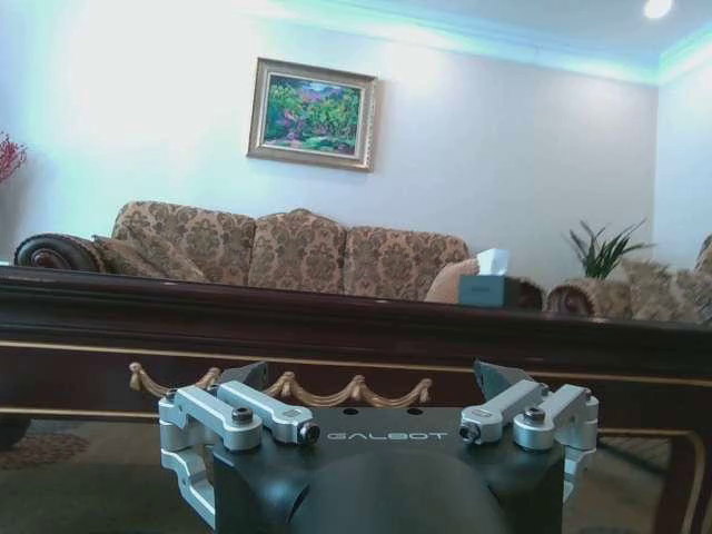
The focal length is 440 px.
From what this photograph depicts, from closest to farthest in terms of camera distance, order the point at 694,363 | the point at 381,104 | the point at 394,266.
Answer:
the point at 694,363 < the point at 394,266 < the point at 381,104

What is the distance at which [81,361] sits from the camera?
60.1 cm

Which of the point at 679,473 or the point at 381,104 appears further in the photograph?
the point at 381,104

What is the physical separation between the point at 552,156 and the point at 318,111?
1649mm

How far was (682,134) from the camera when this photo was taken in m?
2.971

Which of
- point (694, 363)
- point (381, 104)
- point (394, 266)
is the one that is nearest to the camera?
point (694, 363)

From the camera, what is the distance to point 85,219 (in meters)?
2.523

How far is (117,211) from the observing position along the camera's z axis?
100.57 inches

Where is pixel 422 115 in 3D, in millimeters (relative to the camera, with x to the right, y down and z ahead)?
(483, -1042, 2886)

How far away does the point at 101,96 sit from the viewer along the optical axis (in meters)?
2.575

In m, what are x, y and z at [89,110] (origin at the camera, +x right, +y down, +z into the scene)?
(-1.544, -0.958, 2.560)

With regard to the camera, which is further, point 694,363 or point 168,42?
point 168,42

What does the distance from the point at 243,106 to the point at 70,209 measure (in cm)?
118.7

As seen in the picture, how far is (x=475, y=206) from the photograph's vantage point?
2.902 metres

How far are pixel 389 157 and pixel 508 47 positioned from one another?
120.2 centimetres

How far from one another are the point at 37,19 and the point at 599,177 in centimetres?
374.3

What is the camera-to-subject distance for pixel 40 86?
2522mm

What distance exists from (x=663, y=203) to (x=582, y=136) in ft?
2.460

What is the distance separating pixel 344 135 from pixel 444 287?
3.984 feet

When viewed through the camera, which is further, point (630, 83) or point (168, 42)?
point (630, 83)

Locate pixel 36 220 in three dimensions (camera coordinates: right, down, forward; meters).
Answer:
(-1.801, -0.293, 2.477)

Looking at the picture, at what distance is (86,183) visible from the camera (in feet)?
8.315

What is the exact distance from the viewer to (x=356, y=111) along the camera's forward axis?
9.188 ft
